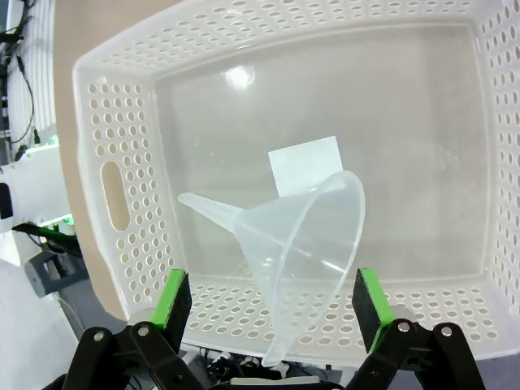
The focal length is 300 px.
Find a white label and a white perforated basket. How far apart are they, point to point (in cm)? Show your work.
White label: at (305, 166), depth ≈ 20.7 cm
White perforated basket: at (98, 162), depth ≈ 19.4 cm
Offset in the image plane ≈ 15.0 cm
Depth offset = 20.7 − 19.4 = 1.3 cm
Straight-line distance = √(offset in the image plane² + depth offset²) = √(15.0² + 1.3²) = 15.1 cm
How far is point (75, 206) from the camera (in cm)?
31.8
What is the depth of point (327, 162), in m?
0.201
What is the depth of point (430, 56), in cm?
15.7
